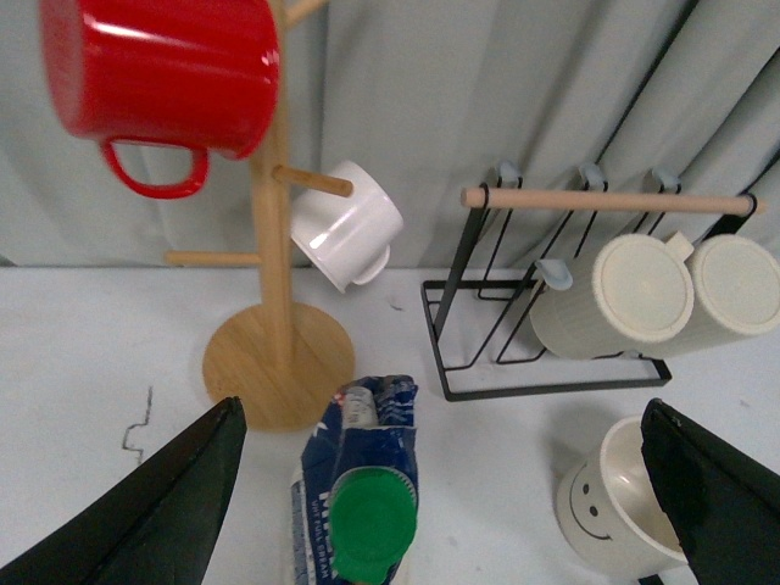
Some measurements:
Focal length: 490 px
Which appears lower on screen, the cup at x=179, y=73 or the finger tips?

The finger tips

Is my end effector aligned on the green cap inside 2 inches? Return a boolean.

False

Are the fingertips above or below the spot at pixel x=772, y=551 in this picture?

Above

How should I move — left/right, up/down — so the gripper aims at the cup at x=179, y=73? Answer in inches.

3.3 to the left; 2.1 up

